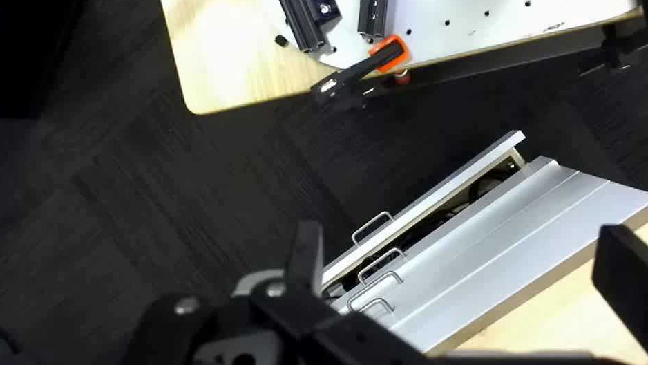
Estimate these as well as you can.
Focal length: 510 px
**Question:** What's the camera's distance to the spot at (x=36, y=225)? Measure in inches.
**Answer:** 62.4 in

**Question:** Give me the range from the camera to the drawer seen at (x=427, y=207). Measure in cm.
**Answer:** 106.8 cm

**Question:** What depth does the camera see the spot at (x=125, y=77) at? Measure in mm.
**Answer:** 1464 mm

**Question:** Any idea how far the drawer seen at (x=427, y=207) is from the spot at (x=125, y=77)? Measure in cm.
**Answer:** 93.2 cm

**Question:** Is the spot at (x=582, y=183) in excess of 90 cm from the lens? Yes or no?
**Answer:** no

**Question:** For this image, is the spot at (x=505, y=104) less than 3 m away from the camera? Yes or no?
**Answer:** yes

